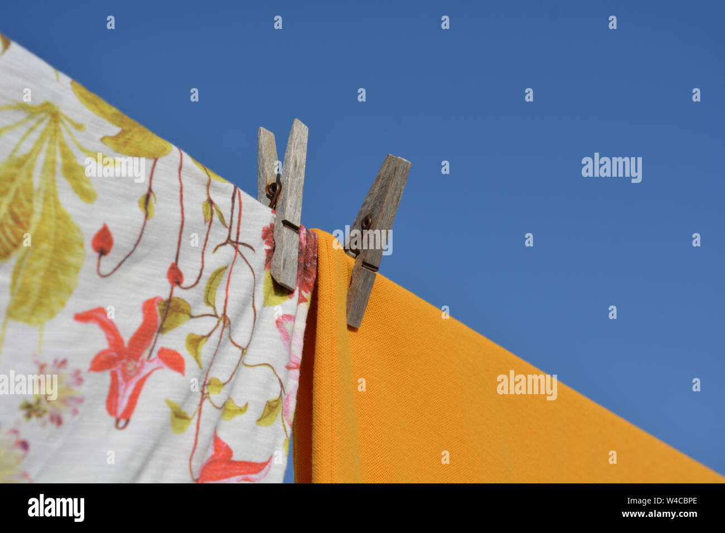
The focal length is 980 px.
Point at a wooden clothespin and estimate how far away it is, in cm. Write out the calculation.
Location: (372, 232)
Edge pixels: (348, 325), (394, 156)
Size in the image = √((394 - 348)² + (325 - 156)²) = 175 px
Actual size ≈ 7.2 cm
Depth = focal length × actual size / size in the image = 980 × 7.2 / 175 = 40.3 cm
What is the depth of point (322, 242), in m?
0.389
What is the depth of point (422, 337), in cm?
43.3
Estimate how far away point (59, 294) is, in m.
0.285
